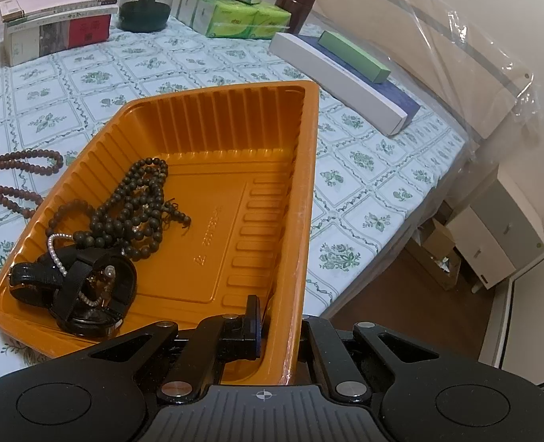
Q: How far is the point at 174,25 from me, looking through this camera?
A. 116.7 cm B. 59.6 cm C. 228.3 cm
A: B
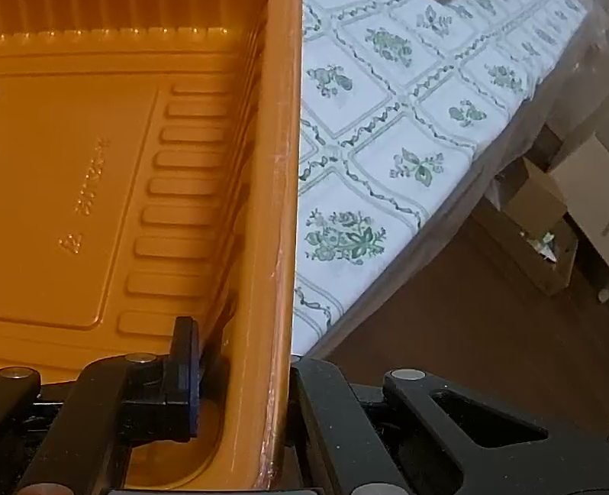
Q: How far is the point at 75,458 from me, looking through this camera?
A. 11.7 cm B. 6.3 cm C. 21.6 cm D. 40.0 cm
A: B
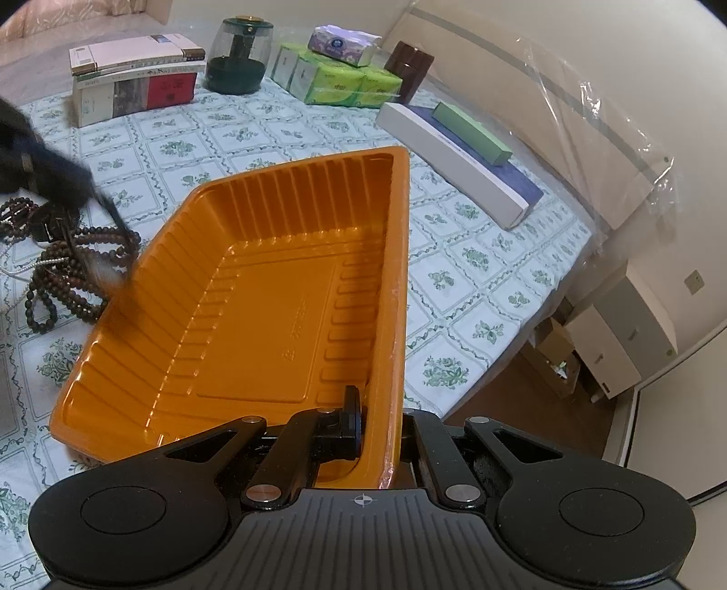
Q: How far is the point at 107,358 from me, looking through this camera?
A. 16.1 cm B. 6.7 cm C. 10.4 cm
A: A
